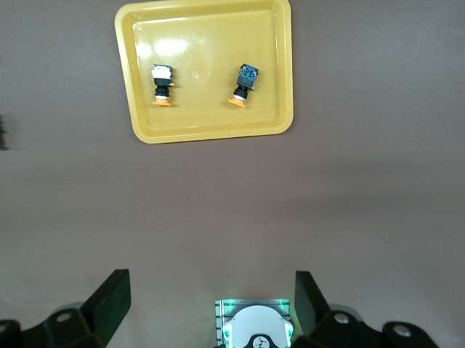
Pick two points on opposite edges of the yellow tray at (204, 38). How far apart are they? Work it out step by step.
Real size ~ 33.1 cm
Edge pixels: (124, 74), (291, 61)
Size in pixels = sqrt((291 - 124)**2 + (74 - 61)**2) = 168 px
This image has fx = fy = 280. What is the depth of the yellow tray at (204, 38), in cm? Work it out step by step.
Depth = focal length * real size / size in pixels = 280 * 33.1 / 168 = 55.2 cm
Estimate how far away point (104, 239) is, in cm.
68.7
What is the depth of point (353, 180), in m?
0.637
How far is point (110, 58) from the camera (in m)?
0.573
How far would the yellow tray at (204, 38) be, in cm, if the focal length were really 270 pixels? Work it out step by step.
Depth = focal length * real size / size in pixels = 270 * 33.1 / 168 = 53.2 cm
